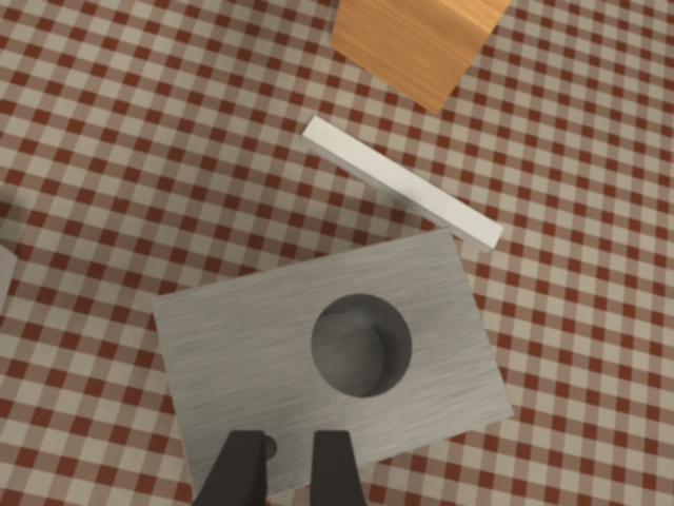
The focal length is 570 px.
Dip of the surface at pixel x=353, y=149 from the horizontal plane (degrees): 0
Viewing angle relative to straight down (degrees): 19
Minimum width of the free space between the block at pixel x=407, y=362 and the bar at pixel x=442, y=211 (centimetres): 2.2
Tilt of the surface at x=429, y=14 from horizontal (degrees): 90
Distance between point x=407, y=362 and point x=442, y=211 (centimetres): 7.9
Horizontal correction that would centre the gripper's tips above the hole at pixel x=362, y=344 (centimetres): 3.8
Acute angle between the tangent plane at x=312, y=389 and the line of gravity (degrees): 90
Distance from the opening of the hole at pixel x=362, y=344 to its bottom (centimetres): 3.4
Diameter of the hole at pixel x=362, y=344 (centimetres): 3.0
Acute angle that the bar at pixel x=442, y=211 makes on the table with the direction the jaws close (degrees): 29
